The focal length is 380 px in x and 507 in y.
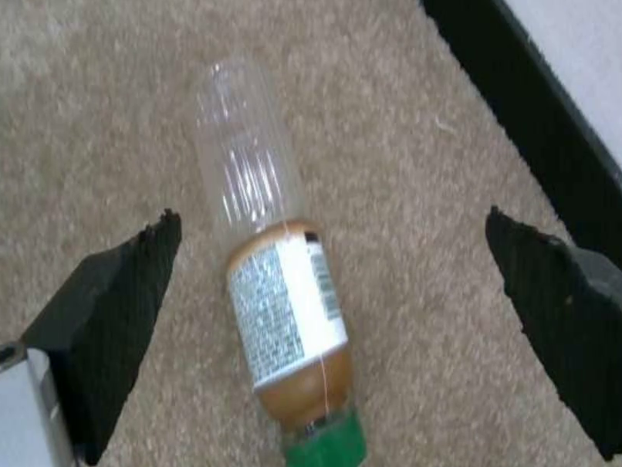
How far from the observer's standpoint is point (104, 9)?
0.223m

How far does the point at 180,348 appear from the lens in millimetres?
202

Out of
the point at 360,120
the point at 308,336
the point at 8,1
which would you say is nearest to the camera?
the point at 308,336

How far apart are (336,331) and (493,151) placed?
0.654 ft

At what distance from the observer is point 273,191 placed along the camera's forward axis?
18.9 cm

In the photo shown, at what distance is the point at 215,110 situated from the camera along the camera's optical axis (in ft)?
0.667

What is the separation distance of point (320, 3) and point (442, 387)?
22.5 centimetres

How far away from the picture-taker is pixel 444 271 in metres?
0.263

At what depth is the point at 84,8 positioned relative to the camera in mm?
219

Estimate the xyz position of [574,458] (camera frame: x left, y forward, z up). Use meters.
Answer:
(-0.168, 0.240, -0.107)

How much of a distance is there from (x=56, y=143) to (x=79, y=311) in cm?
15.8

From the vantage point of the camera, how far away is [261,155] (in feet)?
0.635

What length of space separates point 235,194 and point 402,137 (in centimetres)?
15.0

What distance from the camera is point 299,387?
17.1 cm

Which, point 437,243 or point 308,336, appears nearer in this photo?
point 308,336

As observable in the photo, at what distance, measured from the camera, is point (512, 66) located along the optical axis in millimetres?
281

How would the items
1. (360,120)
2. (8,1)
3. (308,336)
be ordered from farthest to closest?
(360,120) → (8,1) → (308,336)

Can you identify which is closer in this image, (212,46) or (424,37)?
(212,46)

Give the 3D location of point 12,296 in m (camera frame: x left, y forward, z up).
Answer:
(0.141, 0.174, -0.022)

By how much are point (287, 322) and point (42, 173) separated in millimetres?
141

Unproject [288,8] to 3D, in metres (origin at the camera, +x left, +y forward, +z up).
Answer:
(0.017, 0.276, 0.126)

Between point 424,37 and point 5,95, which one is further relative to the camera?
point 424,37
